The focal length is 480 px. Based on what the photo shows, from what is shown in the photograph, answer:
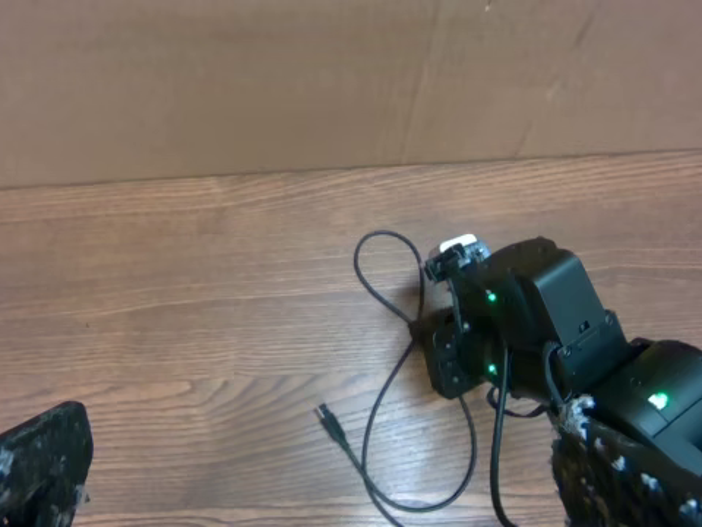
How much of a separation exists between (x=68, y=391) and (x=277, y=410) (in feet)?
0.737

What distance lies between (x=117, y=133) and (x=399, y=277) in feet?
1.161

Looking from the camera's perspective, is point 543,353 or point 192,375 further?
point 192,375

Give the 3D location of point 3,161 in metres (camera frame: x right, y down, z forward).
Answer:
(-0.412, -0.121, 0.540)

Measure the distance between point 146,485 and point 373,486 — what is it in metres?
0.223

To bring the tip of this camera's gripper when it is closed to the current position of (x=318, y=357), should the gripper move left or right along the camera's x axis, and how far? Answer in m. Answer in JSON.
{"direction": "left", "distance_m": 0.031}

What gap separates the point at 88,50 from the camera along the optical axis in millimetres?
413

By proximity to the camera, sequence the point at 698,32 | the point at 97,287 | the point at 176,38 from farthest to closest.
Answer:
1. the point at 97,287
2. the point at 698,32
3. the point at 176,38

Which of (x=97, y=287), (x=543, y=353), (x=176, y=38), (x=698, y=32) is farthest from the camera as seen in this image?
(x=97, y=287)

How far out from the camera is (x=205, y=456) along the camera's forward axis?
469 mm

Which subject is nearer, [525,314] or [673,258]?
[525,314]

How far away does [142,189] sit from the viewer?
58.7 centimetres

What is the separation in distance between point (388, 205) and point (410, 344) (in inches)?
6.85

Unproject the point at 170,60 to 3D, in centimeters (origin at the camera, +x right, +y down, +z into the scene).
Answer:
(-16.8, -18.8, 43.1)

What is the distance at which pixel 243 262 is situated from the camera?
55.2 centimetres

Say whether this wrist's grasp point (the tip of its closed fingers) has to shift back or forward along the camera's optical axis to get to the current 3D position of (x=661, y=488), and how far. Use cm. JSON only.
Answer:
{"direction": "back", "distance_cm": 2.7}

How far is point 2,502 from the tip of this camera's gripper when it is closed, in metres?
0.054

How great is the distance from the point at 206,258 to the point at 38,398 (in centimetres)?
23.0

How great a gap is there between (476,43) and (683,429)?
354mm

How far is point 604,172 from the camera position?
614 millimetres

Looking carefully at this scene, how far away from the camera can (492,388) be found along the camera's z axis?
48.2 centimetres

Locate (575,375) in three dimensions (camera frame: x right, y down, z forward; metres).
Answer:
(0.143, 0.072, 0.310)

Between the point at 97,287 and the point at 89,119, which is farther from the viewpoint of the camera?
the point at 97,287

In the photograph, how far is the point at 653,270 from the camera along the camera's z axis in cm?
56.2

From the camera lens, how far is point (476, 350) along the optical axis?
15.73 inches

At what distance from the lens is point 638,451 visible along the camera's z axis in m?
0.076

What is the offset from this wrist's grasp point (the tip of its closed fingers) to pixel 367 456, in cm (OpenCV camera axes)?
(2.2, 15.8, 37.9)
